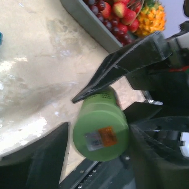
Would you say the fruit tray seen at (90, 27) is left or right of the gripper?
left

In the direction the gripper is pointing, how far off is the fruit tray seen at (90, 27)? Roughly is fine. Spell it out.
two hundred seventy-seven millimetres

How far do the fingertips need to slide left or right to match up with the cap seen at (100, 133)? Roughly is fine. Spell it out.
three millimetres right

